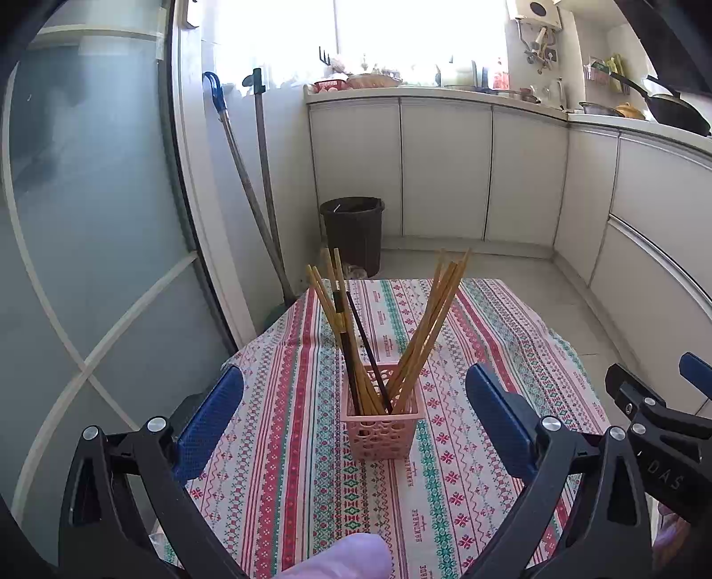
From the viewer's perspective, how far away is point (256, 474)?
0.865 feet

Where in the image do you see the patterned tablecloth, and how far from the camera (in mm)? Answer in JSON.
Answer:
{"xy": [285, 401], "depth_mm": 363}

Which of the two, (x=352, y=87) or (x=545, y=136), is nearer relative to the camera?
(x=545, y=136)

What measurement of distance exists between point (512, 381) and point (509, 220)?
3.352ft

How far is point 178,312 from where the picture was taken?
0.343 m

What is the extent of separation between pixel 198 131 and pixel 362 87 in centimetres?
99.5

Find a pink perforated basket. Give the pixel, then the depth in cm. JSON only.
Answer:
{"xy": [382, 432], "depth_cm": 24.0}

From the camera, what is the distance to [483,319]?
0.470 meters

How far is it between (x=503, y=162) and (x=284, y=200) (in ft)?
3.059

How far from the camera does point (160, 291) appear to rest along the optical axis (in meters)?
0.305

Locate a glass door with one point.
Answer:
[89, 222]

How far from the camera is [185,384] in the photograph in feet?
1.136

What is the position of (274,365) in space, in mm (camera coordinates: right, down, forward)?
(-133, 121, 422)

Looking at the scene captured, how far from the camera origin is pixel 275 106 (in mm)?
747

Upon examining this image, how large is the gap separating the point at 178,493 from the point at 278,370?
0.392 metres

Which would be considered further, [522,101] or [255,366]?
[522,101]

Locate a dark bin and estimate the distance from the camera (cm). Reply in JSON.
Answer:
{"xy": [353, 232], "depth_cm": 100.2}

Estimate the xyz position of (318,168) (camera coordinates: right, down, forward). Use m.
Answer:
(-0.171, -0.558, 1.157)

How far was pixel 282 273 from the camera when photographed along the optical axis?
0.650 m

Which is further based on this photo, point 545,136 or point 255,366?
point 545,136

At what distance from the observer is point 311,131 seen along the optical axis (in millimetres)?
1062
